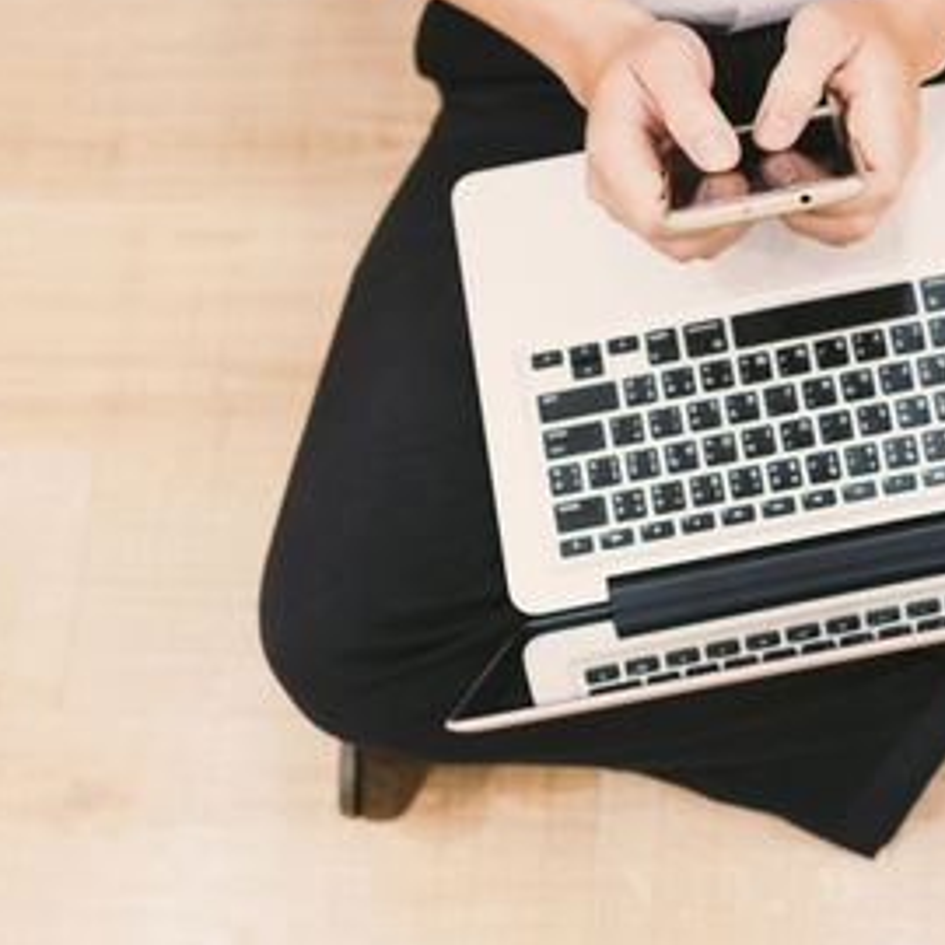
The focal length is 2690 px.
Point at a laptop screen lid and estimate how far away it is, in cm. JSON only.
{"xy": [932, 603], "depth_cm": 120.8}
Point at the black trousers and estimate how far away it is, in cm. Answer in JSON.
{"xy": [831, 726], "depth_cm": 134.5}
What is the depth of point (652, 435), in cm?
120.5
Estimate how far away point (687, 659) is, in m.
1.20
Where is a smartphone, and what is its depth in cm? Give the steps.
Location: (761, 180)
Endpoints: (666, 204), (852, 159)
Size in pixels = sqrt((852 - 666)**2 + (204 - 159)**2) = 191 px
Real size ~ 8.0 cm
Depth = focal length * real size / size in pixels = 2690 * 8.0 / 191 = 112.7 cm
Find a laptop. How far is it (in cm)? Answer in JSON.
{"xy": [820, 421], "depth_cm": 120.6}
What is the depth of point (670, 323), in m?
1.21
